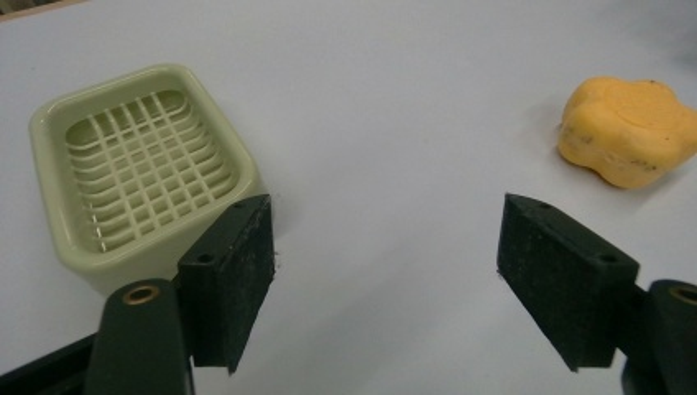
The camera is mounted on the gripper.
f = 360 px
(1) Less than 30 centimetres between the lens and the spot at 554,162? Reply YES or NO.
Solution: YES.
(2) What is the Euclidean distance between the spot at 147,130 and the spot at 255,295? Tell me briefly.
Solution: The distance from the spot at 147,130 to the spot at 255,295 is 164 millimetres.
